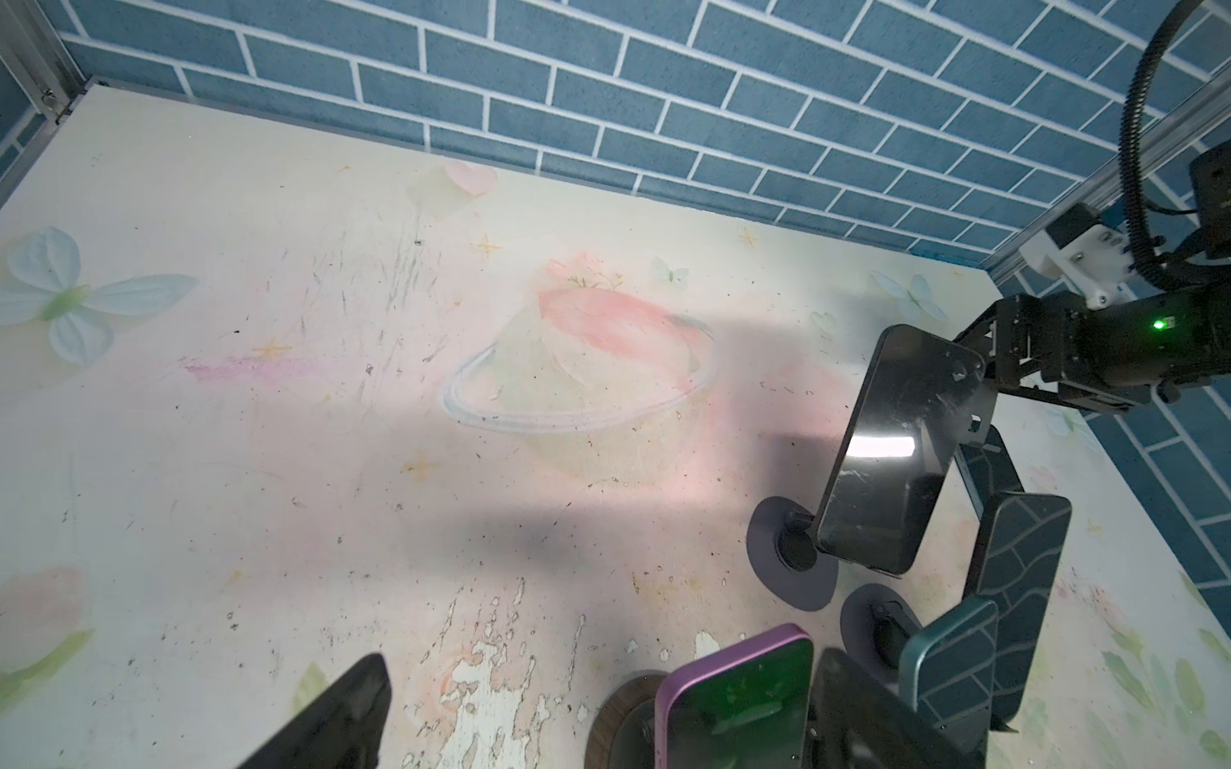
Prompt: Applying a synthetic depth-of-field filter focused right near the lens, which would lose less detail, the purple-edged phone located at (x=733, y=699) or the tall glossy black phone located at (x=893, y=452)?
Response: the purple-edged phone

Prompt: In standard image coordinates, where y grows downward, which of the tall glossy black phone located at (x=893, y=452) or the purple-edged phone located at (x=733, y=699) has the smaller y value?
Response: the tall glossy black phone

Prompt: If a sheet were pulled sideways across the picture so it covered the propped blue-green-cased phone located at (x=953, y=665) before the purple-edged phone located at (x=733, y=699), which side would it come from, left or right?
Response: right

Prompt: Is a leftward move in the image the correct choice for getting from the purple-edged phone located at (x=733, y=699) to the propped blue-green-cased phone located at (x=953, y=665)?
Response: no

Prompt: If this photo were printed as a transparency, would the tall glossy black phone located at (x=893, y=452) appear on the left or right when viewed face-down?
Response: left

